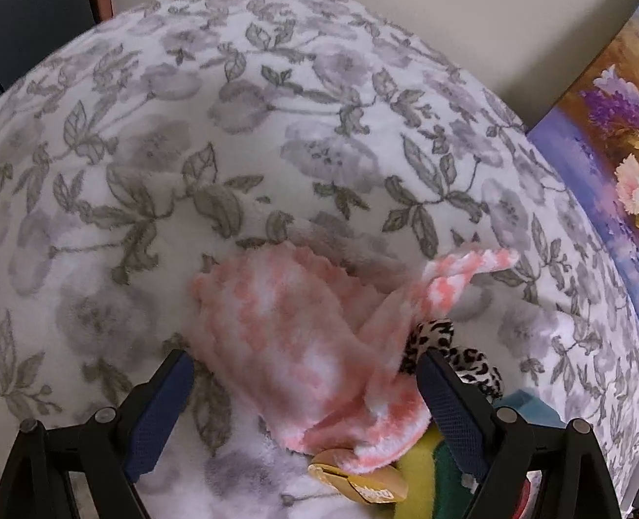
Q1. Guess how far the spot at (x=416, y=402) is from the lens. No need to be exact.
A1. 11cm.

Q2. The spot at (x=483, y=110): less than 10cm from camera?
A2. Nope.

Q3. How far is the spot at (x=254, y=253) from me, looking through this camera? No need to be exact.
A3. 16cm.

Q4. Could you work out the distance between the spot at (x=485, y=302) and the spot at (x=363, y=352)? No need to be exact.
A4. 12cm.

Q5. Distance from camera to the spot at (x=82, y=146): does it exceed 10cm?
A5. Yep.

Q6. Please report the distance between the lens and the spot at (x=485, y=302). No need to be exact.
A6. 18cm.

